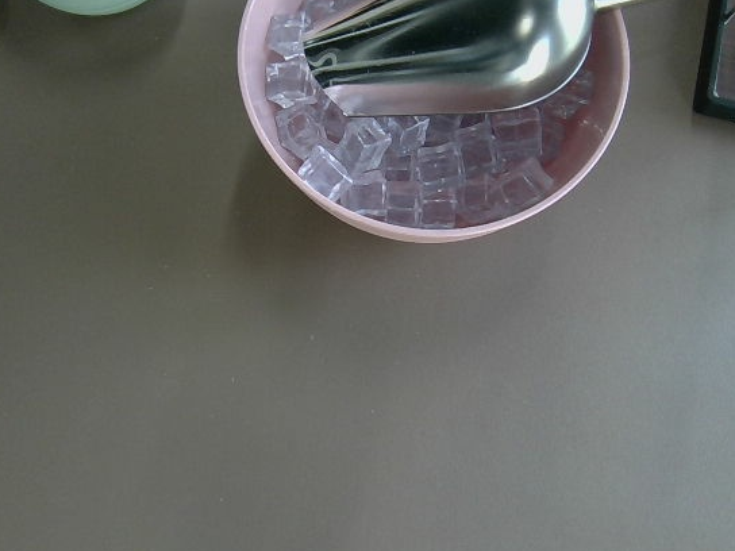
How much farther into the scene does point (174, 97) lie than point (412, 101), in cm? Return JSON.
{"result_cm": 8.4}
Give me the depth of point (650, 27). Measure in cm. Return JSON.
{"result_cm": 43.7}
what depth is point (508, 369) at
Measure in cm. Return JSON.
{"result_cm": 38.2}
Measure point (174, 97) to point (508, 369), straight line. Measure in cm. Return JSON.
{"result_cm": 28.0}
